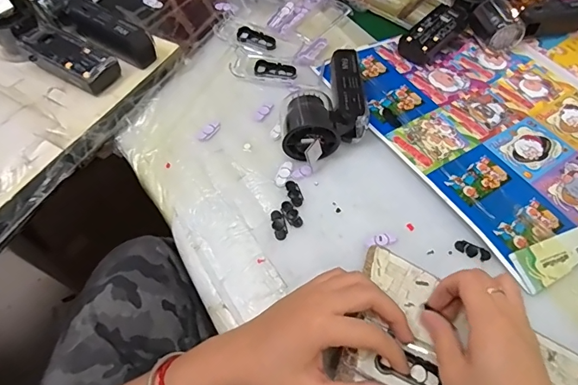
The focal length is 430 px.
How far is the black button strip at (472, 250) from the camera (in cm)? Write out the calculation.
Endpoints: (454, 244), (490, 258)
True size: about 3.6 cm
Size in the image = sqrt((490 - 454)^2 + (258 - 244)^2) = 39 px
Distance = focal length * true size / size in the image = 430 * 3.6 / 39 = 39.7 cm
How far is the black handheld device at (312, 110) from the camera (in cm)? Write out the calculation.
Endpoints: (359, 67), (283, 151)
True size: about 12.1 cm
Size in the image = sqrt((359 - 283)^2 + (151 - 67)^2) = 113 px
Distance = focal length * true size / size in the image = 430 * 12.1 / 113 = 46.0 cm
